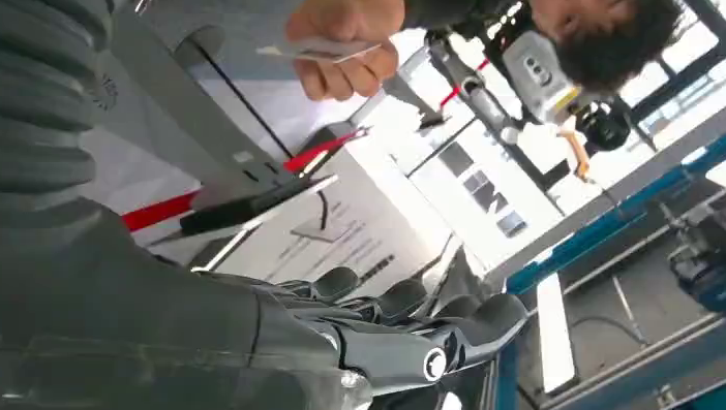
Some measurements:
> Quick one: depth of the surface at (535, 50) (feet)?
5.9 ft
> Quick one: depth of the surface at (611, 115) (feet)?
6.5 ft
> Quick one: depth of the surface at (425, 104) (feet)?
11.9 ft
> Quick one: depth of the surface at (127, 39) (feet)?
4.1 ft
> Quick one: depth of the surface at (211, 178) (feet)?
3.7 ft
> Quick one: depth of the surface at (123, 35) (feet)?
4.1 ft
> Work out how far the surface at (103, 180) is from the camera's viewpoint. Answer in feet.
9.0 ft
